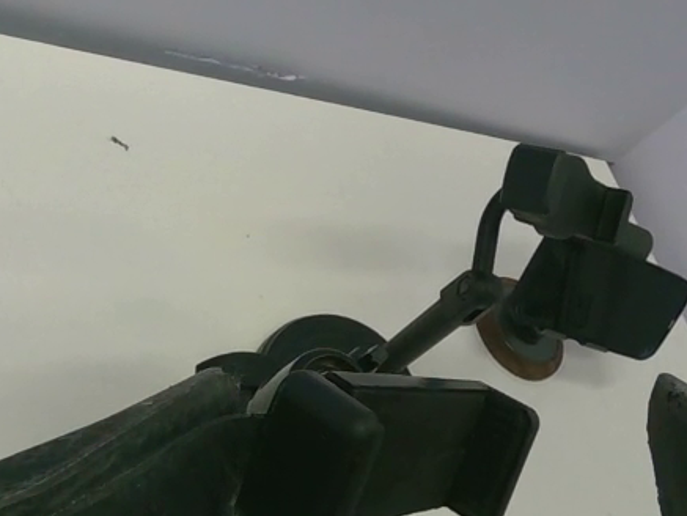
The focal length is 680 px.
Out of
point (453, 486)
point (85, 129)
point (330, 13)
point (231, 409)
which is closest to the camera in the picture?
point (231, 409)

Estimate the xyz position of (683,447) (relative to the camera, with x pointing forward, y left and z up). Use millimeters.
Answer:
(110, -60, -33)

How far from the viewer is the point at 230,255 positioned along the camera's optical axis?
1.468 feet

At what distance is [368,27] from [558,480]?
1.239 ft

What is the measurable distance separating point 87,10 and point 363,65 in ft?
0.678

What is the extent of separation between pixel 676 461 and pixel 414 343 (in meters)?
0.241

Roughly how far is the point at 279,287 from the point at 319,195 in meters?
0.093

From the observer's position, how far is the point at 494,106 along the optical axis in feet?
2.217

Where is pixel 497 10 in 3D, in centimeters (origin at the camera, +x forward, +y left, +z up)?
(55.9, -12.7, 20.3)

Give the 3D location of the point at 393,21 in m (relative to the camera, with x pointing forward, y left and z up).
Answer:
(0.547, -0.041, 0.184)

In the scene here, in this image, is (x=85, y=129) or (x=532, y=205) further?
(x=85, y=129)

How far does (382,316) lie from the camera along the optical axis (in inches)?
18.99

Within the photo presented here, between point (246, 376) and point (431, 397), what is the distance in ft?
0.837

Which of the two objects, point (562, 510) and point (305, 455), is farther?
point (562, 510)

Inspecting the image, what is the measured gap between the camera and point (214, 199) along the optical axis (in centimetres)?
46.6

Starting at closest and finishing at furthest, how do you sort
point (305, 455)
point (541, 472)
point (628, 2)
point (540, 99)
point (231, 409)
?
point (305, 455) < point (231, 409) < point (541, 472) < point (628, 2) < point (540, 99)

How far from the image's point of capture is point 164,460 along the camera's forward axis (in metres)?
0.115

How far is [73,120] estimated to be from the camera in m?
0.446

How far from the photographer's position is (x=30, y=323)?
1.197ft

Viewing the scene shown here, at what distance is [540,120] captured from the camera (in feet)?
2.354

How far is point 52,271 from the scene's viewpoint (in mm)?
385

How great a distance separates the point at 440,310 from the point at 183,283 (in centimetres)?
16.4
